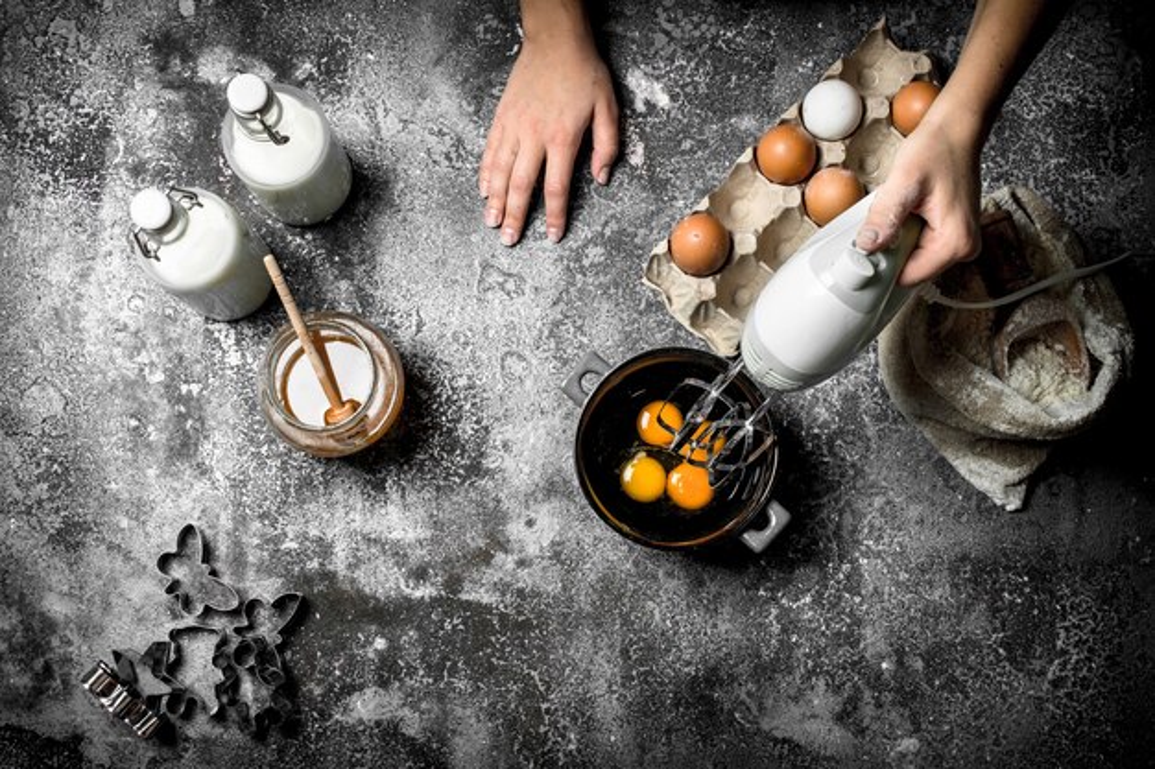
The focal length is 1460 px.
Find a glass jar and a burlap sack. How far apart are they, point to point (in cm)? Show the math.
Glass jar: pixel (351, 378), depth ≈ 113.0 cm
Burlap sack: pixel (1012, 345), depth ≈ 114.2 cm
Gap across the image ≈ 51.6 cm
Depth gap = 114.2 - 113.0 = 1.2 cm
Straight-line distance = √(gap across the image² + depth gap²) = √(51.6² + 1.2²) = 51.6 cm
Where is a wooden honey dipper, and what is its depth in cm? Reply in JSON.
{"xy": [312, 351], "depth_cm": 107.3}
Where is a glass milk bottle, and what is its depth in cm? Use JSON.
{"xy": [285, 150], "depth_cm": 109.2}
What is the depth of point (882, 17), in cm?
116.4
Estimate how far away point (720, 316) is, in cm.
115.5
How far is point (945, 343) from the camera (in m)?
1.13
